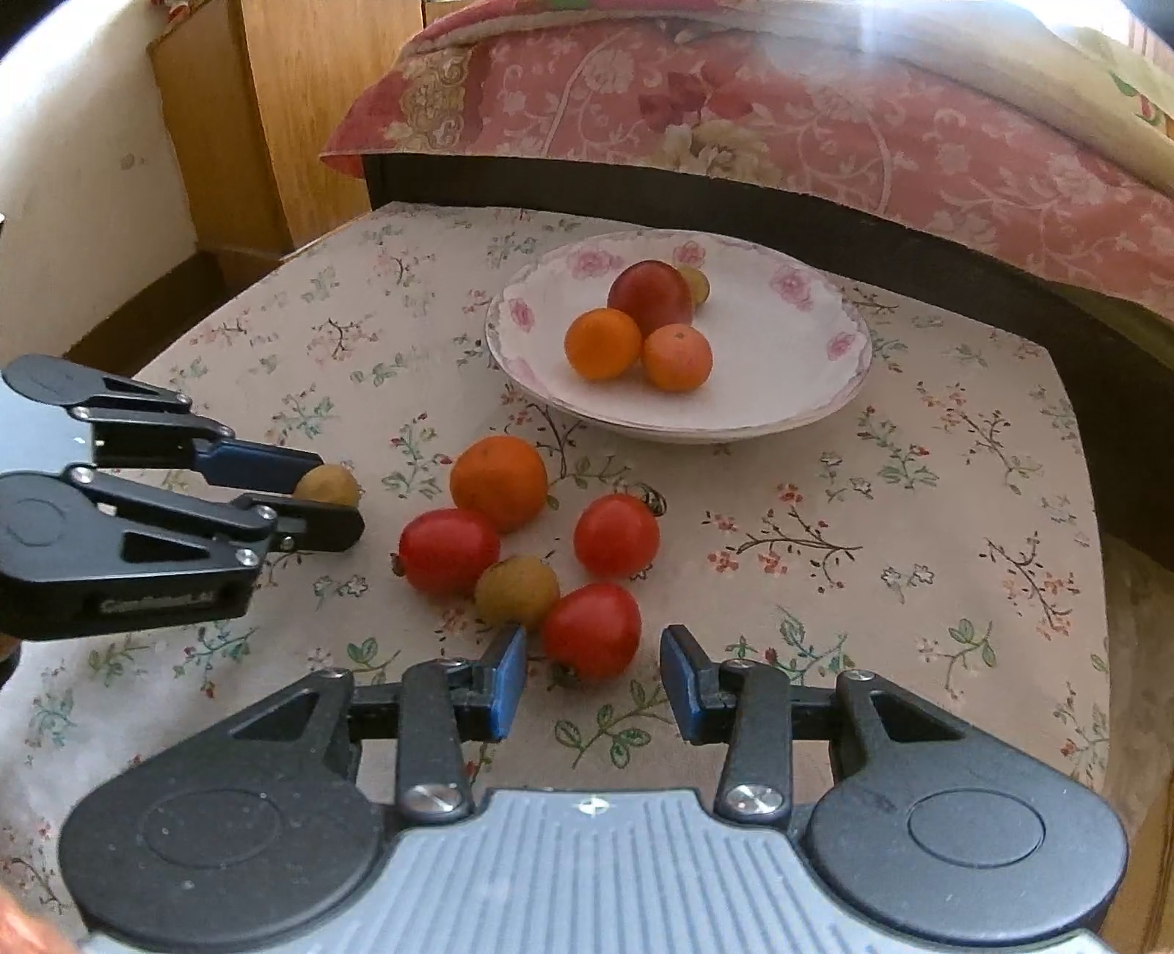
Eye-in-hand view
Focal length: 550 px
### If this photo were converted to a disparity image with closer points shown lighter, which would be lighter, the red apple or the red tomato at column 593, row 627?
the red tomato

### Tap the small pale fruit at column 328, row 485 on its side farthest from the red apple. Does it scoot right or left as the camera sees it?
right

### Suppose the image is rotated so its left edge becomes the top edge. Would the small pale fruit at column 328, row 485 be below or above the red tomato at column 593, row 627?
above

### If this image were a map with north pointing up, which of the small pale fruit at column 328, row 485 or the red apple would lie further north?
the red apple

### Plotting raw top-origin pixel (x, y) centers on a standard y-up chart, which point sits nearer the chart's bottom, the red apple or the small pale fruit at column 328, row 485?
the red apple

